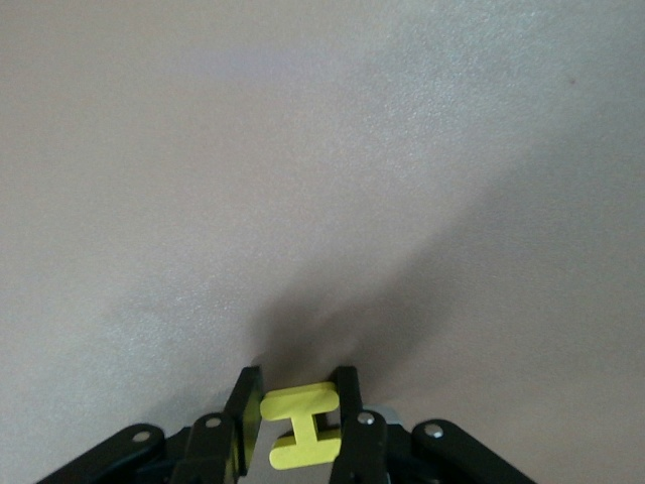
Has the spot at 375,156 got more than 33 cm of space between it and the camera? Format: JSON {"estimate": false}
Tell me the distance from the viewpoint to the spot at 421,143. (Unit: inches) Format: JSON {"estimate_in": 5.7}
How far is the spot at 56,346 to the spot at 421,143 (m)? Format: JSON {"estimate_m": 0.172}
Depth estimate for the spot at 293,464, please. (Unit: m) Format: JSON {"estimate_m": 0.152}
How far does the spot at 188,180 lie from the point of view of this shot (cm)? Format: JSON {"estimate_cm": 15.4}
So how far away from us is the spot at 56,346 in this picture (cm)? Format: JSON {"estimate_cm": 16.5}
